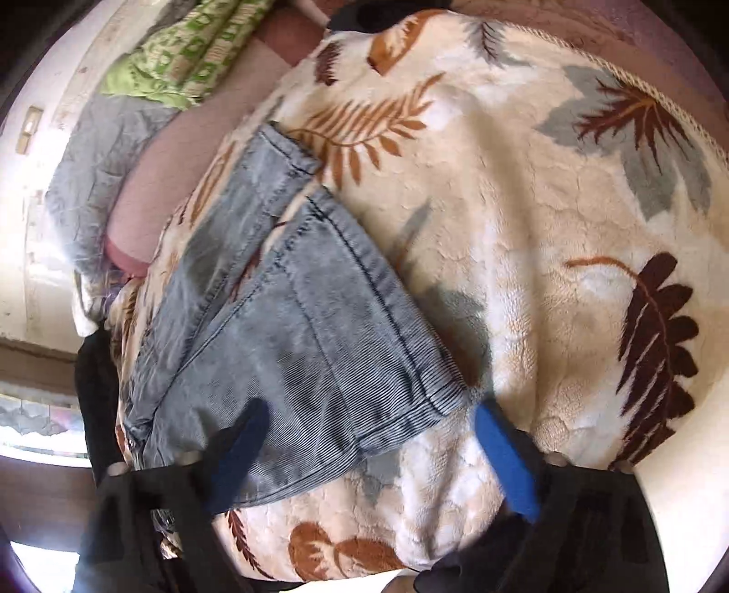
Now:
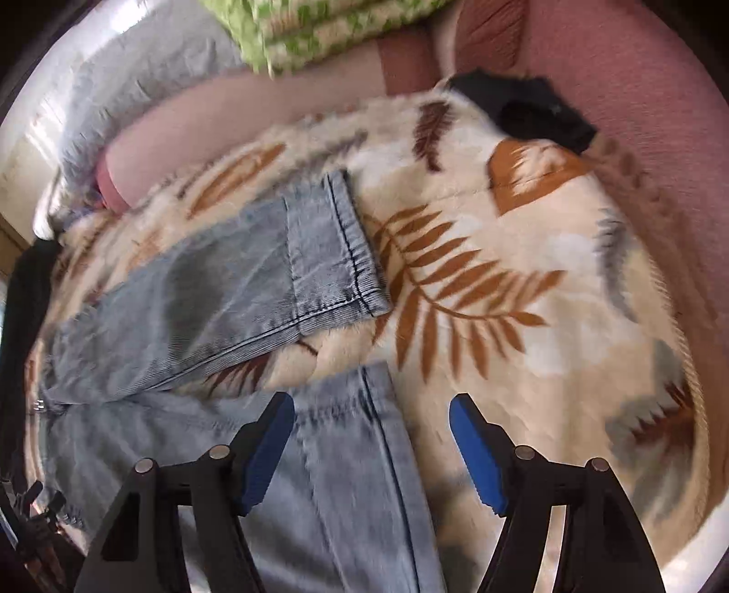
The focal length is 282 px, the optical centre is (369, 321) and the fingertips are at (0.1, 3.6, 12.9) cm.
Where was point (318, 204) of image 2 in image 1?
[260, 148]
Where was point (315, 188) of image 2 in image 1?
[257, 143]
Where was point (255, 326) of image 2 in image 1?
[246, 236]
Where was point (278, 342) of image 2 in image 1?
[261, 233]
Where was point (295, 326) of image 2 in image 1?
[267, 215]
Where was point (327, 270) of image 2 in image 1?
[275, 172]
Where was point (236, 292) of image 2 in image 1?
[231, 232]
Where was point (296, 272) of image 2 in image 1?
[260, 190]
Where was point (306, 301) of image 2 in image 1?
[269, 197]
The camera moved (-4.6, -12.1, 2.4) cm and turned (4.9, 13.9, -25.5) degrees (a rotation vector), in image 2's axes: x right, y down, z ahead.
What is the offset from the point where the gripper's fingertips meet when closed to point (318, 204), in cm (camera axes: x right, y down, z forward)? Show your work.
In image 1: (260, 148)
Lens distortion: too large to triangulate
Depth by eye ≈ 23.8 cm
Right of the camera ≈ -4.6 cm
Down from the camera ≈ -10.6 cm
Offset = (right, down, depth) − fingertips = (-4.6, -10.6, 23.8) − (0.1, 3.6, 12.9) = (-4.7, -14.2, 10.9) cm
Between the fingers? no
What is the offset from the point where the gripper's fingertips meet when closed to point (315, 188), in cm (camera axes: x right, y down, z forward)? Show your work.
In image 1: (257, 143)
Lens distortion: too large to triangulate
Depth by eye ≈ 25.5 cm
Right of the camera ≈ -5.4 cm
Down from the camera ≈ -13.3 cm
Offset = (right, down, depth) − fingertips = (-5.4, -13.3, 25.5) − (0.1, 3.6, 12.9) = (-5.5, -16.9, 12.6) cm
Between the fingers? no
